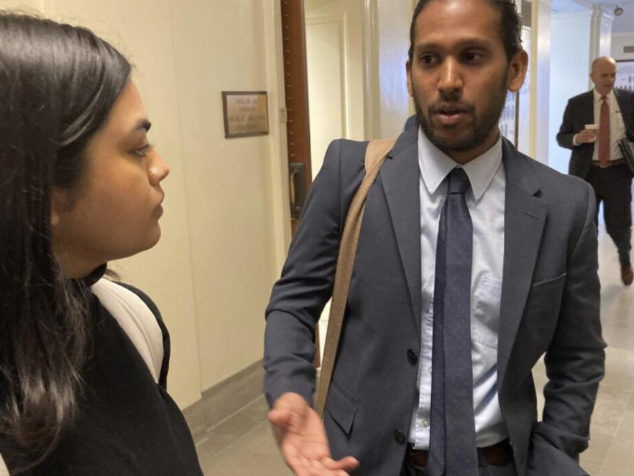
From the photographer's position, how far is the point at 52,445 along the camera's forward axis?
736mm

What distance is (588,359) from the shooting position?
1361mm

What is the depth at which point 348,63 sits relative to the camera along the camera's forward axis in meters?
4.84

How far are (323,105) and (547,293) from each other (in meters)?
3.91

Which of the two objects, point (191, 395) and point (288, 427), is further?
point (191, 395)

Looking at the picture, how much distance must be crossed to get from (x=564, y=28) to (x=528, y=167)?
11112mm

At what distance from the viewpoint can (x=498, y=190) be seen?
1328mm

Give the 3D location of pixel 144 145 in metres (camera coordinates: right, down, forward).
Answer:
(-0.24, -0.13, 0.87)

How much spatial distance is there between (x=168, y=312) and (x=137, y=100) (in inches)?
89.6

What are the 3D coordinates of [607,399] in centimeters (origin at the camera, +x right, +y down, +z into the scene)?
(167, 93, 363)

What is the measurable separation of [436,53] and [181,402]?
240cm

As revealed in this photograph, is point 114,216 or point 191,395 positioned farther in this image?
point 191,395

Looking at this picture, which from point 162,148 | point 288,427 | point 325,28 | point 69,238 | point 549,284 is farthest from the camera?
point 325,28

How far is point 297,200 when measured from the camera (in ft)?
12.6

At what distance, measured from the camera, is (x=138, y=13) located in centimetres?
277

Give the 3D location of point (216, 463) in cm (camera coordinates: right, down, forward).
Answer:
(-50, 111, 306)

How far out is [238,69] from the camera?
11.2ft

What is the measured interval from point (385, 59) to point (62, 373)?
4.69m

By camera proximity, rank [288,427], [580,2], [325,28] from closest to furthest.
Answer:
[288,427], [325,28], [580,2]

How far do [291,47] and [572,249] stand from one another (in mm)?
2743

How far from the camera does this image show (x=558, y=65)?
11.2 metres

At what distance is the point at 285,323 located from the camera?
1341mm

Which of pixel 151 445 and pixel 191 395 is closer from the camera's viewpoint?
pixel 151 445
